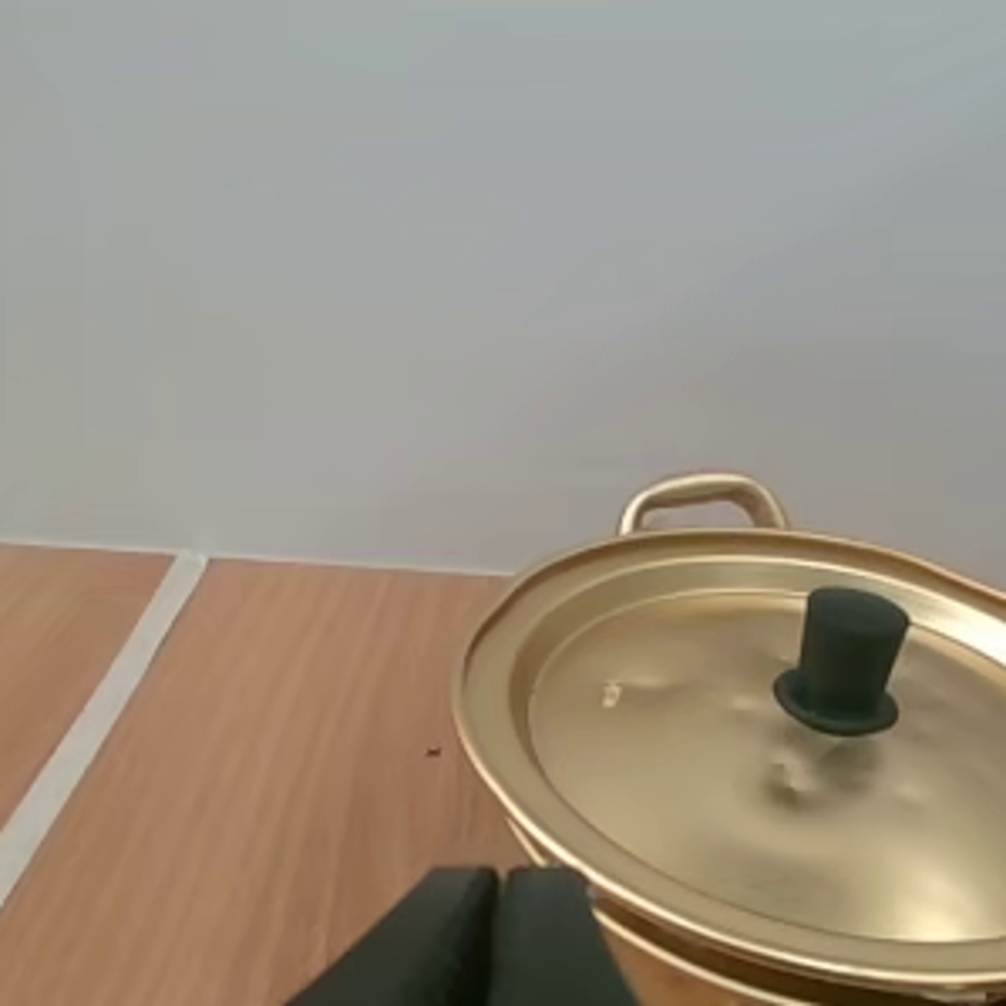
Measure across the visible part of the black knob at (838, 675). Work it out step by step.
Physical span ≈ 3.2 cm
Edges: (830, 735), (851, 588)
Span in pixels = √((851 − 830)² + (735 − 588)²) = 148 px
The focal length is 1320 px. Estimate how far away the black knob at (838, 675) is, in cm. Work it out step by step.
Distance = focal length × physical span ÷ span in pixels = 1320 × 3.2 ÷ 148 = 28.5 cm
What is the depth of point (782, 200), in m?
0.43
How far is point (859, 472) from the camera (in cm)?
48.0
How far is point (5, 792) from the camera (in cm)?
36.3
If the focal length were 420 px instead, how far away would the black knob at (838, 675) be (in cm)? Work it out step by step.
Distance = focal length × physical span ÷ span in pixels = 420 × 3.2 ÷ 148 = 9.1 cm
